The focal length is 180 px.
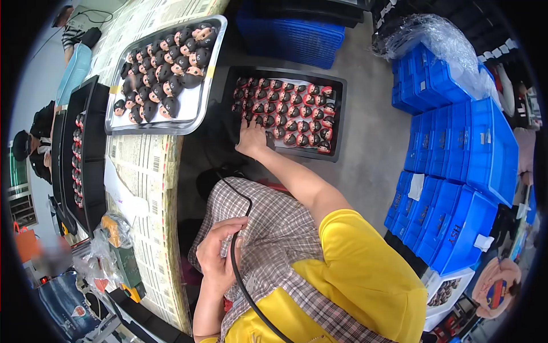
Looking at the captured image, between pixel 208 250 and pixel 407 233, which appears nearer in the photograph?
pixel 208 250

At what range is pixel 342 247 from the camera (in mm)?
227

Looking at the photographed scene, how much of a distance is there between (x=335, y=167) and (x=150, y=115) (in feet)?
3.064

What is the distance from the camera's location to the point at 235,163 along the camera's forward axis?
1111 millimetres

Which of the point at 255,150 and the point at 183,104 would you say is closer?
the point at 183,104

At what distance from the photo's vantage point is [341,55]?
0.965m

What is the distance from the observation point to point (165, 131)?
27.4cm

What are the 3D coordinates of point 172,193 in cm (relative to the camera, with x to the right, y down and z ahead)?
(-22.3, 4.7, 32.2)

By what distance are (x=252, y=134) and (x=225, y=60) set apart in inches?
38.31

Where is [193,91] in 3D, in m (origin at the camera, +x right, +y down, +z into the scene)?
(-0.160, -0.148, 0.278)

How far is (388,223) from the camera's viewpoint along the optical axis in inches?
38.63

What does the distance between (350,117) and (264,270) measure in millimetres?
1000

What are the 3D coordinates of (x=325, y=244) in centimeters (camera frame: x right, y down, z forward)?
(7.4, 11.6, 25.9)

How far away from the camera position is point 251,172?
1110 mm

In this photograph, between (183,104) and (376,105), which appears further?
(376,105)

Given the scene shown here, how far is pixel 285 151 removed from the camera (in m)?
0.688

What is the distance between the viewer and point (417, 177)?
2.519 ft

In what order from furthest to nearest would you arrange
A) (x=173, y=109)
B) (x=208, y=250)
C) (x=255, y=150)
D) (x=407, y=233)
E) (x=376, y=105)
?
(x=376, y=105) → (x=407, y=233) → (x=255, y=150) → (x=173, y=109) → (x=208, y=250)

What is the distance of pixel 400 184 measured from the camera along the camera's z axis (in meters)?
0.978

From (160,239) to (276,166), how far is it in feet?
1.124

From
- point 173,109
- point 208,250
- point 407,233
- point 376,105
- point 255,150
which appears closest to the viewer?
point 208,250

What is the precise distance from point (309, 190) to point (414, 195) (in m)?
0.808

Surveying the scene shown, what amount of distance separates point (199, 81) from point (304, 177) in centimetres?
29.1
